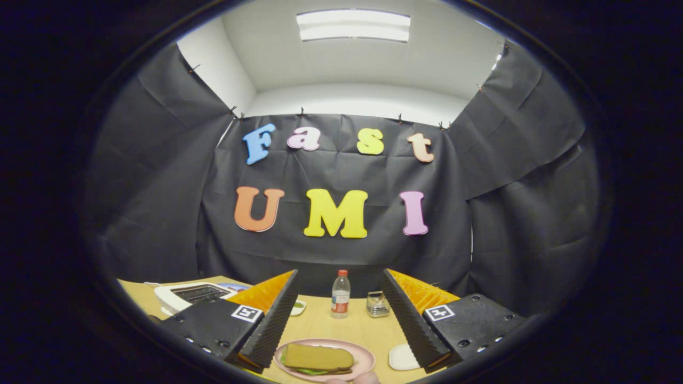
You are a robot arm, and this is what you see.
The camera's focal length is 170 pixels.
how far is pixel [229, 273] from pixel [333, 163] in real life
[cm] 105.2 cm
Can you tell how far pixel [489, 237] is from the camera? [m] 0.693 m
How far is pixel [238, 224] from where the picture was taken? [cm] 87.0 cm
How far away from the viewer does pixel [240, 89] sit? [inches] 52.0 in
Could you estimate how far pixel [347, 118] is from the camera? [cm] 121.2 cm
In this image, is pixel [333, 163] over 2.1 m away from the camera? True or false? false
